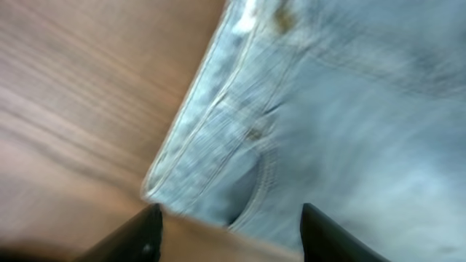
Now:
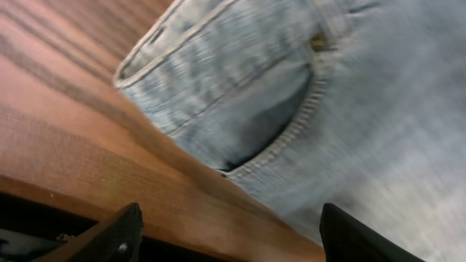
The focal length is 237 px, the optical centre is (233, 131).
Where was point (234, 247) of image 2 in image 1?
out of view
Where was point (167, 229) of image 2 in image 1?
out of view
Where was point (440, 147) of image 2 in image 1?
[361, 172]
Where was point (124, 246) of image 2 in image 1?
on the gripper
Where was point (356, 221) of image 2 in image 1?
on the gripper
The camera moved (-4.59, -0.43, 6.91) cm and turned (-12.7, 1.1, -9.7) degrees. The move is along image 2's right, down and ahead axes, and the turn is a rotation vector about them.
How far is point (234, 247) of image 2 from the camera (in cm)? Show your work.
Match in image 1: out of view, so can't triangulate
Depth ≈ 26.0 cm
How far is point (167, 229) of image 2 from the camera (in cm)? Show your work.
Match in image 1: out of view, so can't triangulate
Depth ≈ 22.8 cm
